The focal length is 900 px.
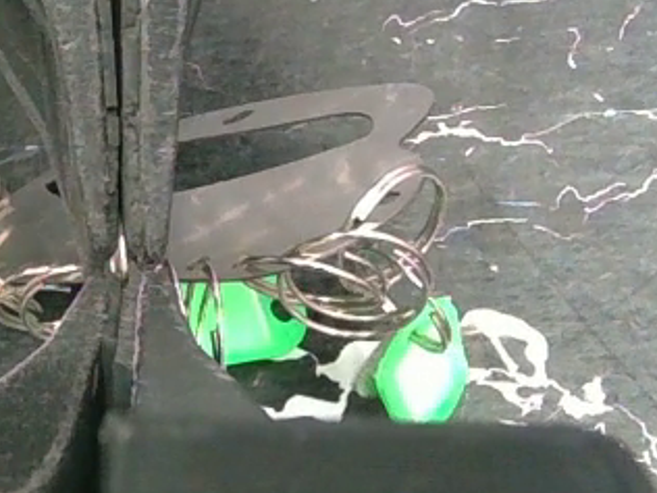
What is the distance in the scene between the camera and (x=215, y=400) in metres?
0.090

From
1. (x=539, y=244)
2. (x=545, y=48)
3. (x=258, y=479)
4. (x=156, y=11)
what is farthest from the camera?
(x=545, y=48)

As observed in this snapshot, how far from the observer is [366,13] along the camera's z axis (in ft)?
0.865

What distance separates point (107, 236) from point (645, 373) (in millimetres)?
131

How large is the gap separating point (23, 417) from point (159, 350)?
24 millimetres

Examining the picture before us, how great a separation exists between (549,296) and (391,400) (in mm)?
47

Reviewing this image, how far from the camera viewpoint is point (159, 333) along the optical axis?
0.112 metres

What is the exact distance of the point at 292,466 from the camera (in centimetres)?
3.4

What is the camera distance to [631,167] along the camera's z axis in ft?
0.772

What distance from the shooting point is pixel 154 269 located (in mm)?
142

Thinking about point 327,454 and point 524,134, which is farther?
point 524,134

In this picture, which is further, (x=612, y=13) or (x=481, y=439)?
(x=612, y=13)

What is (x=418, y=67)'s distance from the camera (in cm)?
25.4

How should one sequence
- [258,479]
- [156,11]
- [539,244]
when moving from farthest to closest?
[539,244], [156,11], [258,479]

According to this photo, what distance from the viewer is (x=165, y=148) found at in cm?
13.3

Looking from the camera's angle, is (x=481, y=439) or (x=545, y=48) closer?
(x=481, y=439)

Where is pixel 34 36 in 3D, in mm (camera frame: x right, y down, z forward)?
(-53, -38, 156)

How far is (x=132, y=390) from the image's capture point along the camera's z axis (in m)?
0.093

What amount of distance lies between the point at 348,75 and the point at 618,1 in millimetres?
75

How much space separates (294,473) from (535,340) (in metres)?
0.191

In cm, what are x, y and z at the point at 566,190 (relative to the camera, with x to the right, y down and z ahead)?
(5.7, -1.4, 23.4)

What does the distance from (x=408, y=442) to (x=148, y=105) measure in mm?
103

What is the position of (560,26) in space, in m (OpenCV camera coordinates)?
(0.062, -0.060, 0.255)
